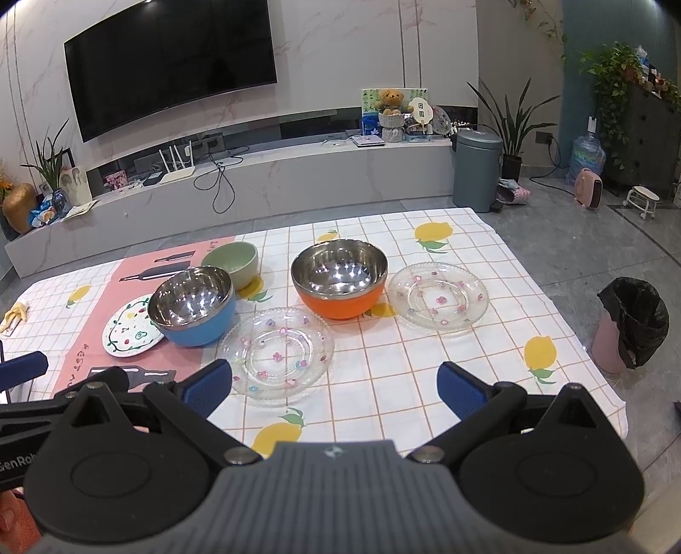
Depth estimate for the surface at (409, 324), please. 40.7 cm
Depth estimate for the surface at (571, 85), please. 140.9 cm
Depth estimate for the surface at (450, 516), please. 3.9 cm
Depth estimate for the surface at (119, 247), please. 155.9 cm
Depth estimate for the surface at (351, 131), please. 165.9 cm
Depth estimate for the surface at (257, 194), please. 153.0 cm
